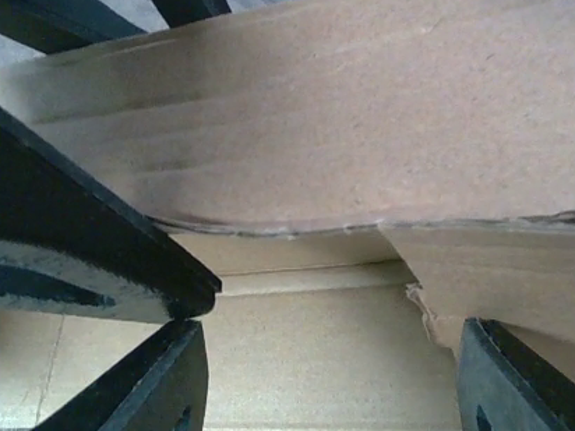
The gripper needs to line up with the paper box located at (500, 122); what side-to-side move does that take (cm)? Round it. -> The lateral offset of the paper box located at (500, 122) from the gripper fingertips is 2 centimetres to the right.
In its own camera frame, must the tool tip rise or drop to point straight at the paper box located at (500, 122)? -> Going by the hand-eye camera, the hand must shift toward the paper box located at (500, 122) up.
